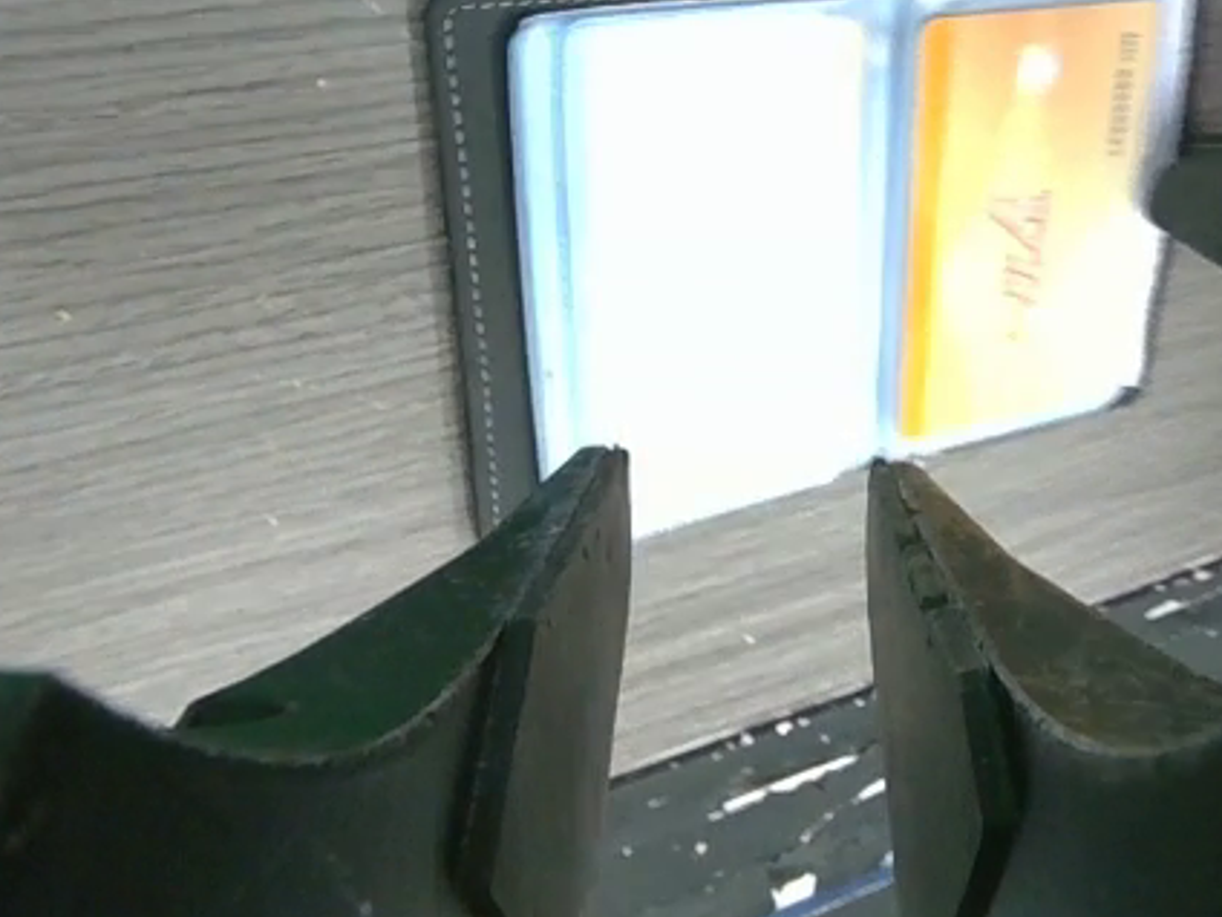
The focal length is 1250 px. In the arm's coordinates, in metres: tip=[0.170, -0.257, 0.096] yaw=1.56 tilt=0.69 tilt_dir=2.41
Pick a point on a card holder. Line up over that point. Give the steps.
Card holder: at (811, 246)
Spot straight below the gripper: (535, 300)
Offset right in the image: about 0.051 m
Offset up in the image: about 0.003 m
Image right, in the arm's axes = (cos(yaw), sin(yaw)) = (cos(1.56), sin(1.56)) = (0.011, 1.000)
Image up, in the arm's axes = (-sin(yaw), cos(yaw)) = (-1.000, 0.011)
Move = offset right * image right + offset up * image up = 0.051 * (0.011, 1.000) + 0.003 * (-1.000, 0.011) = (-0.002, 0.051) m
Goal = tip + move = (0.170, -0.257) + (-0.002, 0.051) = (0.168, -0.206) m
Distance to move = sqrt((-0.002)^2 + 0.051^2) = 0.051 m
Lined up before the move (within 0.02 m)? 0.051 >= 0.02, so no
